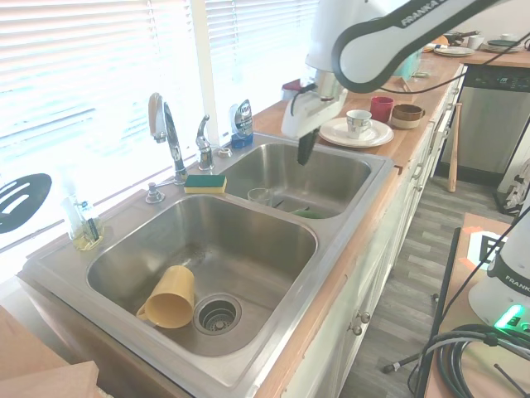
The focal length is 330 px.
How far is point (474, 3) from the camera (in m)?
0.414
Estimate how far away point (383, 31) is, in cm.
46.0
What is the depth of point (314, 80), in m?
0.616
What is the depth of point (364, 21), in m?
0.554
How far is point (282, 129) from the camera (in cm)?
63.7
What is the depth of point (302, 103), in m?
0.602
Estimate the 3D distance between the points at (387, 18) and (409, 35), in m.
0.038
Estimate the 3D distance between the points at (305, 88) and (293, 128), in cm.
7.7
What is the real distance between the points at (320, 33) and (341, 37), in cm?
8.7
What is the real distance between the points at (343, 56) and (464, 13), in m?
0.159
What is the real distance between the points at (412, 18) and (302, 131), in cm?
26.2
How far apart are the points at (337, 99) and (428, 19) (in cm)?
29.0
